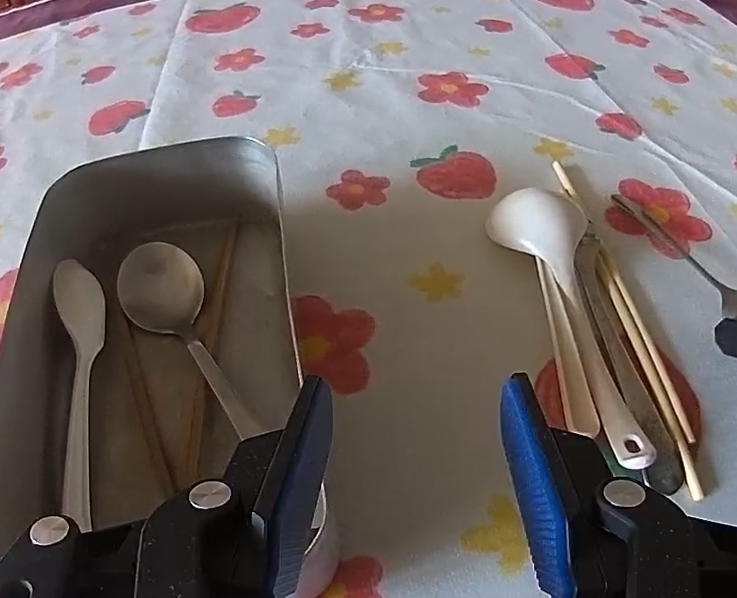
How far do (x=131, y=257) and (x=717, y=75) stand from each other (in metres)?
0.520

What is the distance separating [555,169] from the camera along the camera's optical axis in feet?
1.051

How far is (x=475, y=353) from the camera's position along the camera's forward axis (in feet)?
0.790

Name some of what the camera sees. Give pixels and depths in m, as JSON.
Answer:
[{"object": "tray", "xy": [12, 351], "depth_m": 0.187}]

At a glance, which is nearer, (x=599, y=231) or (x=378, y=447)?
(x=378, y=447)

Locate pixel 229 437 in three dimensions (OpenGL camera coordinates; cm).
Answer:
(-5.7, -5.7, -21.7)

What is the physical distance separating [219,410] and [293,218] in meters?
0.120

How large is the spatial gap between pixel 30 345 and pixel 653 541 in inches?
9.00

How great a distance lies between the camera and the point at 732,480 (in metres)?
0.189

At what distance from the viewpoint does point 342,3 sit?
20.32 inches

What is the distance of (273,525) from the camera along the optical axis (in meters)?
0.078

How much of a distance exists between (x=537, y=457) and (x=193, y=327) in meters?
0.196

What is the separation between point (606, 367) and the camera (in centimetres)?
22.9

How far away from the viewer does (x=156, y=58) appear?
1.472 ft

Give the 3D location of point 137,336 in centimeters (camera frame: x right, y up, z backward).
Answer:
(-11.1, -2.0, -24.9)

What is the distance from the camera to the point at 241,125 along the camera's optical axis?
36.4 cm

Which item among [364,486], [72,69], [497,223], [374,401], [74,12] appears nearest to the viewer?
[364,486]

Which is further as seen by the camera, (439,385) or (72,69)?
(72,69)
